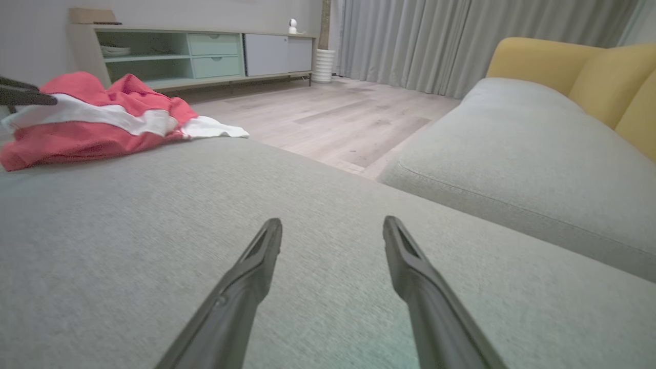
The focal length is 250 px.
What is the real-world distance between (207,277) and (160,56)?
2056 mm

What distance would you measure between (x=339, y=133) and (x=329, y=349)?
1557 millimetres

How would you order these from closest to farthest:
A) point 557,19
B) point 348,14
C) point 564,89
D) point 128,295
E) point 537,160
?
point 128,295 → point 537,160 → point 564,89 → point 557,19 → point 348,14

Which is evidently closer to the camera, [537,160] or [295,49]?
[537,160]

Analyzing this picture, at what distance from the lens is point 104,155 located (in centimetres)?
29.3

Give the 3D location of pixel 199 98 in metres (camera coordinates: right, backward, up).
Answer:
(-1.051, -2.038, 0.871)

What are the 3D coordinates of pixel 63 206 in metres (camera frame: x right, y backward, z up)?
(-0.232, -0.211, -0.001)

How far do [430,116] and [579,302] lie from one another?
2.279 m

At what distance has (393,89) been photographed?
10.277 feet

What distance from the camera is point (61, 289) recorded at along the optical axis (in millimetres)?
145

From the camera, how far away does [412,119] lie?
2033mm

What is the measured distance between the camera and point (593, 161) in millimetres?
456

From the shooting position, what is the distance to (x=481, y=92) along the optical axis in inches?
50.23

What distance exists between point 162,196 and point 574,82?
8.884ft

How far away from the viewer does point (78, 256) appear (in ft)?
0.548

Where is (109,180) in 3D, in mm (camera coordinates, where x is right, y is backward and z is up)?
(-223, -251, 25)

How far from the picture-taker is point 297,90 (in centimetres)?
259.6

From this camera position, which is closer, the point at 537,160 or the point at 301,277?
the point at 301,277

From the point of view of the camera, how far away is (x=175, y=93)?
2.046 metres

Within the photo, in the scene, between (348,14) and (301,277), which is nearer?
(301,277)

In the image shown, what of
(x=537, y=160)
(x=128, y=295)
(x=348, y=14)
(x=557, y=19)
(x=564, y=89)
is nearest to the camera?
(x=128, y=295)

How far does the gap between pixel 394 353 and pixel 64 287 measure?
0.198m

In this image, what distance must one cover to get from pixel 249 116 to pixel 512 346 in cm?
188.4
